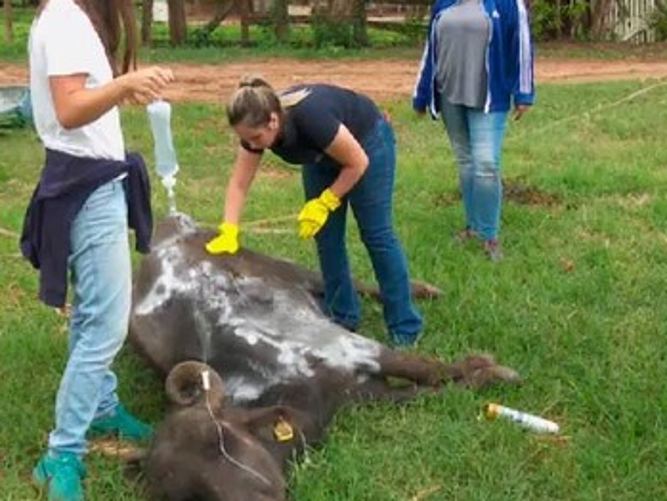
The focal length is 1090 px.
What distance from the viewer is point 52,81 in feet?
9.83

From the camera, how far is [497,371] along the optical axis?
13.4 feet

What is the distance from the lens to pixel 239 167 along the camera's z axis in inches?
169

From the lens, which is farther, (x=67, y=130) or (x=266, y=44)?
(x=266, y=44)

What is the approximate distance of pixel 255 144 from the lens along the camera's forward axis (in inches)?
156

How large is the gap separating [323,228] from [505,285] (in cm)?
116

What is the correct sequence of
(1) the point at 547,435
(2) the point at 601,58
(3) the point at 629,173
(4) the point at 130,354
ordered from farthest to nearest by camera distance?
(2) the point at 601,58 → (3) the point at 629,173 → (4) the point at 130,354 → (1) the point at 547,435

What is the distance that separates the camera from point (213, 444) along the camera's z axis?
3189 mm

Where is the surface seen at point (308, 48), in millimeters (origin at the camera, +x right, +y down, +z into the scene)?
(-457, -3710, 19905)

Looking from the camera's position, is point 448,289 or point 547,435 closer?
point 547,435

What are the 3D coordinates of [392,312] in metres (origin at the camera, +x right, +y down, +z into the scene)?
(0.25, 0.26, 4.52)

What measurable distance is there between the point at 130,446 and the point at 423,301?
1736 mm

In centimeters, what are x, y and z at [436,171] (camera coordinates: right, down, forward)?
(76, -59, 798)

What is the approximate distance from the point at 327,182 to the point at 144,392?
1093 mm

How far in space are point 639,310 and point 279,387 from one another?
1.96 meters

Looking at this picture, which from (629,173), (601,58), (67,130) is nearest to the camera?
(67,130)

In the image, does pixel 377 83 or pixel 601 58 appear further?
pixel 601 58

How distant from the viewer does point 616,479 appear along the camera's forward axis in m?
3.41

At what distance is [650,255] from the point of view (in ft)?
18.8

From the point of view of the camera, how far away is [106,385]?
12.4 ft

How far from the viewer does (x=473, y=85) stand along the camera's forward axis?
5.62 m

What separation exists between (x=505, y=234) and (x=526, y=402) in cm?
225

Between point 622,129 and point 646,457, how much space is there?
6826mm
